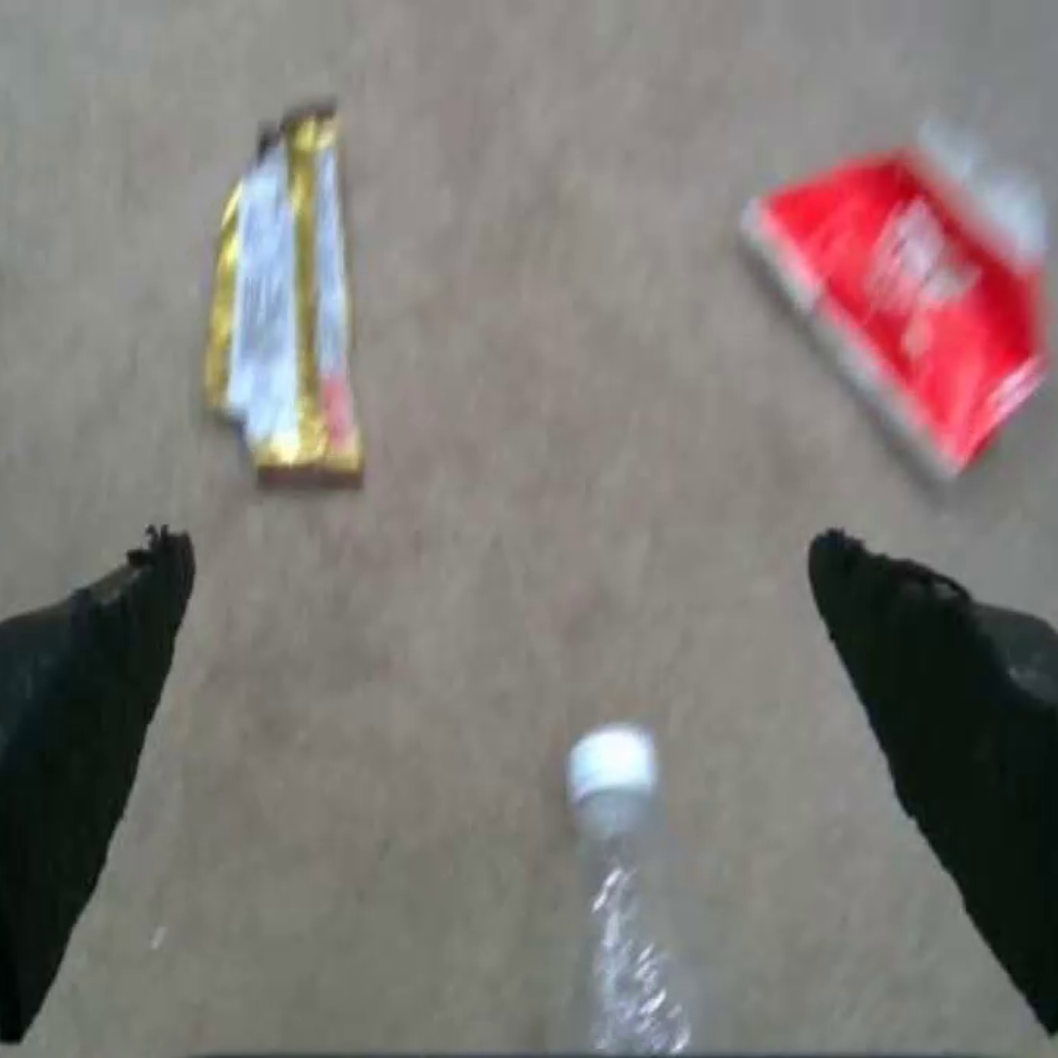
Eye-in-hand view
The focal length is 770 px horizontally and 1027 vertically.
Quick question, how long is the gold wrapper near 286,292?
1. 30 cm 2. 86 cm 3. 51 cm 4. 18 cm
4. 18 cm
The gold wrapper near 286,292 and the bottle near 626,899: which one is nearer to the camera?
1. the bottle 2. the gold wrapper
1. the bottle
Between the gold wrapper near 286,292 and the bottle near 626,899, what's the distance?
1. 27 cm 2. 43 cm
1. 27 cm
